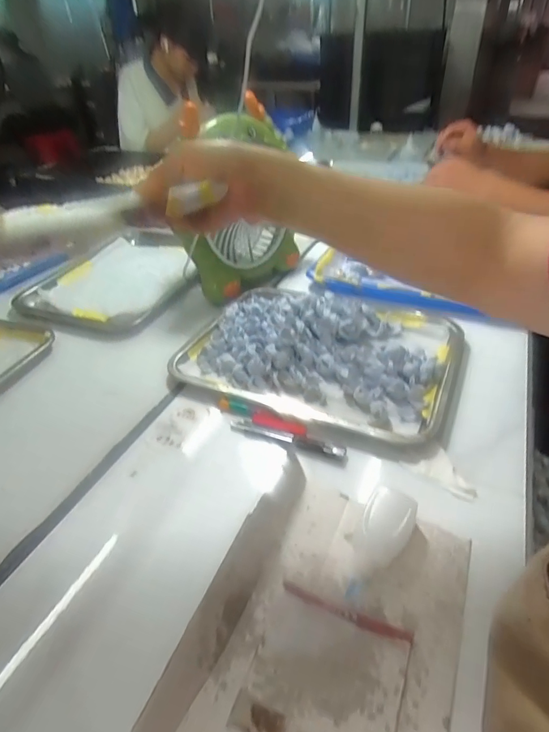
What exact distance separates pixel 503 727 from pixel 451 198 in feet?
1.114

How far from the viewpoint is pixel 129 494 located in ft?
1.462

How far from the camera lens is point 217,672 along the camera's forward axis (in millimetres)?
311

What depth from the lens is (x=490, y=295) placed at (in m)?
0.356

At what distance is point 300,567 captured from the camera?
1.202ft

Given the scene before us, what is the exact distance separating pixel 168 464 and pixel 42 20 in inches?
81.78

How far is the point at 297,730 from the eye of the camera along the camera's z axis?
28.0 centimetres

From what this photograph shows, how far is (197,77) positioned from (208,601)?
1.775 m

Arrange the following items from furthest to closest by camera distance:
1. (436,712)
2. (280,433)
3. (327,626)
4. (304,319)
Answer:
1. (304,319)
2. (280,433)
3. (327,626)
4. (436,712)

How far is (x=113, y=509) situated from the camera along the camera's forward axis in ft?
1.416

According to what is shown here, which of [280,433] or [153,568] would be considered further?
[280,433]

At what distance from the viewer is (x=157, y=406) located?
1.811ft

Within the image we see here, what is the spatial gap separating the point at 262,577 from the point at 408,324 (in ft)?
1.423

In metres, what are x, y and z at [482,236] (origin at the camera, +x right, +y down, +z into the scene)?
(0.162, -0.101, 0.341)

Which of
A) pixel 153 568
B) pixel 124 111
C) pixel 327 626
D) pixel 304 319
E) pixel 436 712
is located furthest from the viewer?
pixel 124 111

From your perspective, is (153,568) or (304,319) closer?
(153,568)

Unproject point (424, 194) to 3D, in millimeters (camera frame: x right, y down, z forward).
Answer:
(118, -134, 343)

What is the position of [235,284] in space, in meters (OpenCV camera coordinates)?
(-0.065, -0.135, 0.725)

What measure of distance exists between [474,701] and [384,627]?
0.067 metres

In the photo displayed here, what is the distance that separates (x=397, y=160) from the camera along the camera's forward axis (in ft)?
4.215

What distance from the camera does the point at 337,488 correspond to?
1.418 feet

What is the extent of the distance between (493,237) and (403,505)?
0.231 m
